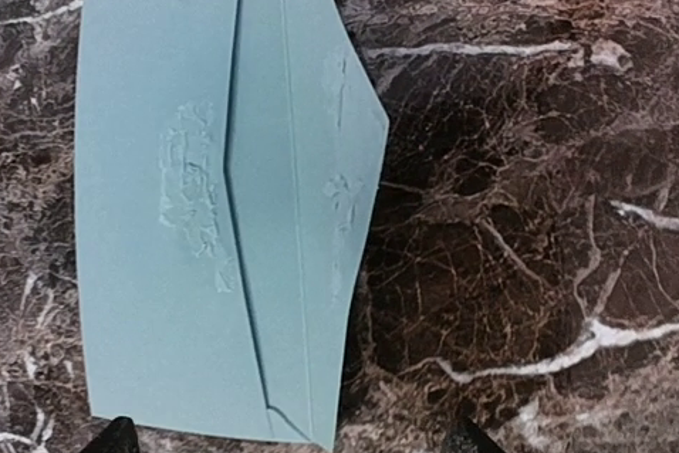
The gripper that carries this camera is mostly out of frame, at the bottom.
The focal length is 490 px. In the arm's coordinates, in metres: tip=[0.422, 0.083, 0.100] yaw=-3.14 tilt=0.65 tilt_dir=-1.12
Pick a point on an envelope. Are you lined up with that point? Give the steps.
Envelope: pixel (232, 121)
Where the gripper would land if lowered straight down: (360, 365)
Offset right in the picture ≈ -0.051 m
Offset up in the picture ≈ 0.094 m
Picture right, in the arm's axes = (cos(yaw), sin(yaw)) = (cos(-3.14), sin(-3.14)) = (-1.000, -0.002)
Picture up, in the arm's axes = (-sin(yaw), cos(yaw)) = (0.002, -1.000)
Move = offset right × picture right + offset up × picture up = -0.051 × (-1.000, -0.002) + 0.094 × (0.002, -1.000) = (0.051, -0.094) m
Goal = tip + move = (0.422, 0.083) + (0.051, -0.094) = (0.473, -0.011) m
Distance to move = √(0.051² + (-0.094)²) = 0.107 m
Lined up (within 0.02 m)? 0.107 ≥ 0.02, so no
